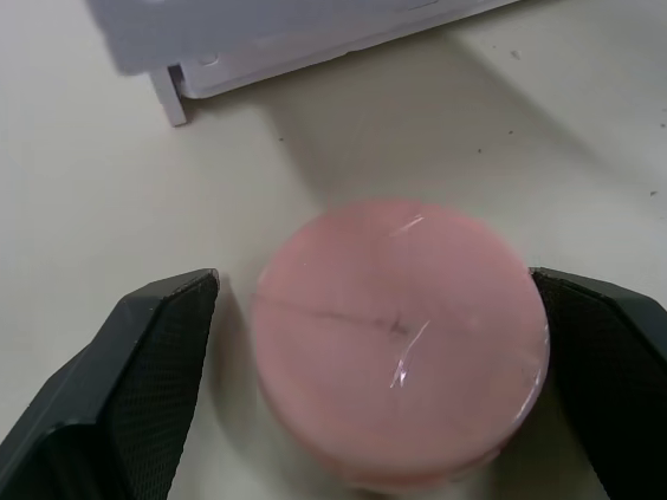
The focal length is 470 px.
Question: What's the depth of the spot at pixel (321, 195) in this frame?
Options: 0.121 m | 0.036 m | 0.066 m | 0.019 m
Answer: 0.121 m

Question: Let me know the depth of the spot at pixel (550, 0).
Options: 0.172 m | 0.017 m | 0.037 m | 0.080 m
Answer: 0.172 m

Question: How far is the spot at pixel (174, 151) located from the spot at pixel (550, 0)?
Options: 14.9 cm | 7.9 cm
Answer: 14.9 cm

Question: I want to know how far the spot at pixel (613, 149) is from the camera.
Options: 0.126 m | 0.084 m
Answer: 0.126 m

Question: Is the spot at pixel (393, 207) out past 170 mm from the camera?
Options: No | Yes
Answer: No

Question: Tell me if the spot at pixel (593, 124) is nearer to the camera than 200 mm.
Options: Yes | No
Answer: Yes

